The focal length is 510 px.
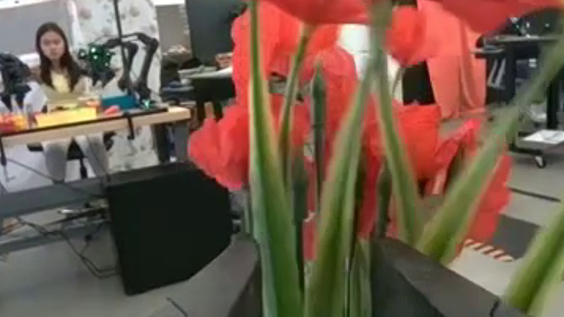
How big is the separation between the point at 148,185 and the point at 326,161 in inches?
91.97

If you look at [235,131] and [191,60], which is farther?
[191,60]

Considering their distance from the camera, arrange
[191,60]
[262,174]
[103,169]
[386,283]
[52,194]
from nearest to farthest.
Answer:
1. [386,283]
2. [262,174]
3. [52,194]
4. [103,169]
5. [191,60]

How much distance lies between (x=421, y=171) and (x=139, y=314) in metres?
2.346

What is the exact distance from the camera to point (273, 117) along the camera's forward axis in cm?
12.0

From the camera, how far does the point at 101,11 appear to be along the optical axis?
141.62 inches

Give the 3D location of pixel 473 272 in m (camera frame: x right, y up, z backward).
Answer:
(0.899, -0.533, -2.404)

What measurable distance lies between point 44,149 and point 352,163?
3142 mm

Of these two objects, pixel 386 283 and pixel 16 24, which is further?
pixel 16 24

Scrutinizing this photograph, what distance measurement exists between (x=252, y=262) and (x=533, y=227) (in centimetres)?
306.9

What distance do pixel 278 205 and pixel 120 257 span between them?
2415 mm

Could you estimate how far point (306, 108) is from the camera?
0.404 ft

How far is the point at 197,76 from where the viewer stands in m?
3.150

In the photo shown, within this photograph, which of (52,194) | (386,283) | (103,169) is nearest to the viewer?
(386,283)

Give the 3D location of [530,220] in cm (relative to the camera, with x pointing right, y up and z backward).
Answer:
(139.6, -34.6, -288.7)

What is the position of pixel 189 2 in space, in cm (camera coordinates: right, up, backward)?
(-53.7, 90.7, -297.1)

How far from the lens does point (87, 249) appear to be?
2.896 metres

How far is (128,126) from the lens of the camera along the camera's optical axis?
96.91 inches

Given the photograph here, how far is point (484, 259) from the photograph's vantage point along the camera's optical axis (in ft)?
8.280

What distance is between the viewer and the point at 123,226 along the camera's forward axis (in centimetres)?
234.5

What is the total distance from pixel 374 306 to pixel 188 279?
101.18 inches

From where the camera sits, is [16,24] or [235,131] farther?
[16,24]

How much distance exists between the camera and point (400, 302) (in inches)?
3.37
